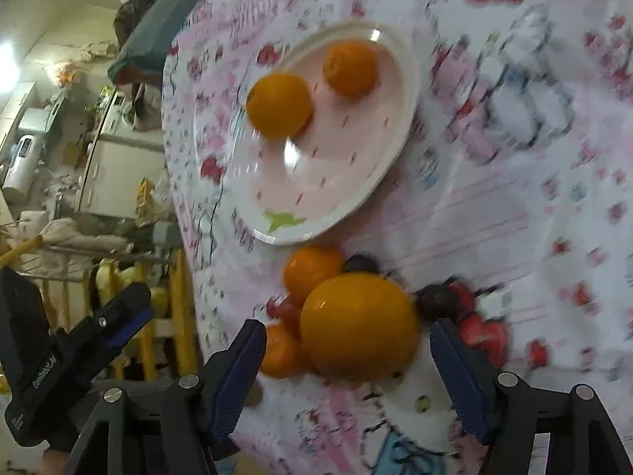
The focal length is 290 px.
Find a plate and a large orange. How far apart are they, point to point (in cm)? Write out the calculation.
Plate: at (293, 188), depth ≈ 23.8 cm
Large orange: at (358, 321), depth ≈ 13.5 cm
Gap across the image ≈ 10.0 cm
Depth gap = 23.8 − 13.5 = 10.3 cm
Distance = √(gap across the image² + depth gap²) = √(10.0² + 10.3²) = 14.4 cm
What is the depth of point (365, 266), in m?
0.170
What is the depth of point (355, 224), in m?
0.190
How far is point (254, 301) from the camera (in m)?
0.249
